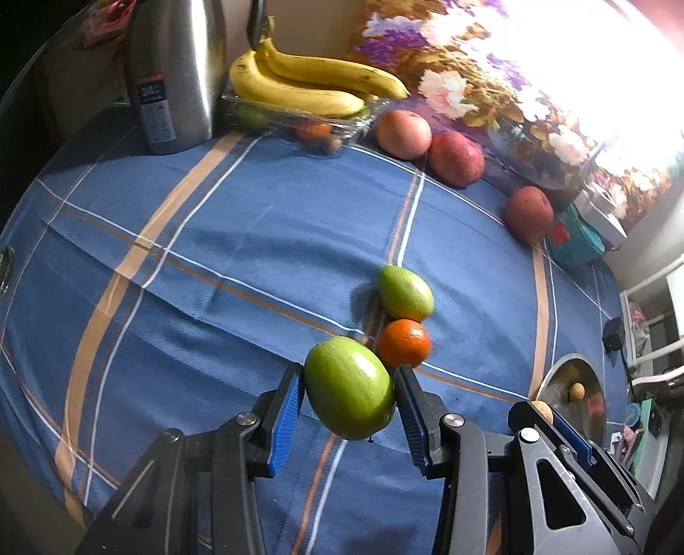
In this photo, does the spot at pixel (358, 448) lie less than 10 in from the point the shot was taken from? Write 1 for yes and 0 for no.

1

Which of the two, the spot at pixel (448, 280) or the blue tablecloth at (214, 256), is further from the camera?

The spot at pixel (448, 280) is further away.

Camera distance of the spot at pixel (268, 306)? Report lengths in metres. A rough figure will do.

I'd say 0.20 m.

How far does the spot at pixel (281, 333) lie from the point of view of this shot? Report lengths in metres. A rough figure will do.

0.19 m, roughly.

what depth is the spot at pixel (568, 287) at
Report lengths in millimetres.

Depth: 306 mm.

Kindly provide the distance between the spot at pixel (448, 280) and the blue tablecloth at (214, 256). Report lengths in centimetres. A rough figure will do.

The distance is about 22 cm.

